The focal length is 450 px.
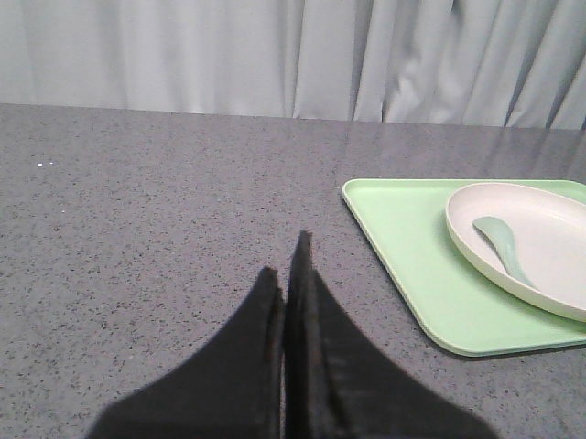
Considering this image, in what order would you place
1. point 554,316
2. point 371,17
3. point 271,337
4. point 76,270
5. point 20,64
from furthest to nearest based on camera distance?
point 371,17
point 20,64
point 554,316
point 76,270
point 271,337

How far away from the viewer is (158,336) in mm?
331

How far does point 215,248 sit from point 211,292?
2.34 inches

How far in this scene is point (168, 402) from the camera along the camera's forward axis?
0.201 ft

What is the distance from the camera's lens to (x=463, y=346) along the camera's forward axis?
1.180ft

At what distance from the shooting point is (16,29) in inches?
23.38

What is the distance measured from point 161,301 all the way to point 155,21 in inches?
17.17

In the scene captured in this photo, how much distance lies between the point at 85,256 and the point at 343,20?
0.499 m

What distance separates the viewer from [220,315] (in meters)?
0.355

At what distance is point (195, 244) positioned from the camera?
0.428 m

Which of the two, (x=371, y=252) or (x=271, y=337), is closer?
(x=271, y=337)

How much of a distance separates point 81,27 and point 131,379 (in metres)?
0.504

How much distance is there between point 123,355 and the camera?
1.029 ft

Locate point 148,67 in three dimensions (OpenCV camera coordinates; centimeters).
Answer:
(-21.3, -19.4, 66.3)

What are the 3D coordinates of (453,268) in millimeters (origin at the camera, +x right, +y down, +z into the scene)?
(158, 68, 445)

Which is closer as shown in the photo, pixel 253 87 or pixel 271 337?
pixel 271 337

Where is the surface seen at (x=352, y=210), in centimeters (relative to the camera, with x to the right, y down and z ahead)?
(6.6, 1.3, 49.7)

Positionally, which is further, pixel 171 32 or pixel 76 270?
pixel 171 32

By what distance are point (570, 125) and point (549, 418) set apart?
74.8 centimetres

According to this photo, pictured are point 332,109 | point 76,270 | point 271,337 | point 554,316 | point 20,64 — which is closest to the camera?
point 271,337

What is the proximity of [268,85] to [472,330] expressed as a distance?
48.6 centimetres

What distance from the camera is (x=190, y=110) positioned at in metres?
0.712

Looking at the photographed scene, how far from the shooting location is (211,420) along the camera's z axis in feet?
0.185
